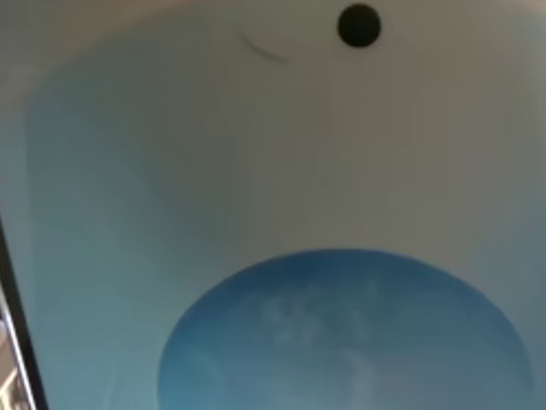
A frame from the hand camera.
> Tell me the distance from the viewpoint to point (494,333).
0.071 meters.
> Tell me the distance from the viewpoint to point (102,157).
0.068 meters.
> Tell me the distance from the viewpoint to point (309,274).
0.071 meters.
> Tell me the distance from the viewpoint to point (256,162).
0.067 meters.
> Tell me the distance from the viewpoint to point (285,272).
0.071 meters.
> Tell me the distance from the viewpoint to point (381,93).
0.063 meters.
